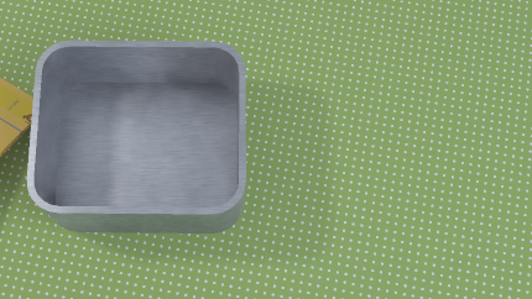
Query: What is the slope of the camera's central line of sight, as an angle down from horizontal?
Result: 75 deg
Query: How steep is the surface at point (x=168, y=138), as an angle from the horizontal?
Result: 0 deg
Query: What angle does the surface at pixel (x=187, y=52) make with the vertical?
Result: 1 deg
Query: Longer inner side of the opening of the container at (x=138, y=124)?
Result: 0.189 metres
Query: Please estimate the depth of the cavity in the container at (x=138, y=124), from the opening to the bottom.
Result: 0.108 metres
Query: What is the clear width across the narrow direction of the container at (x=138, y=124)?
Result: 0.156 metres
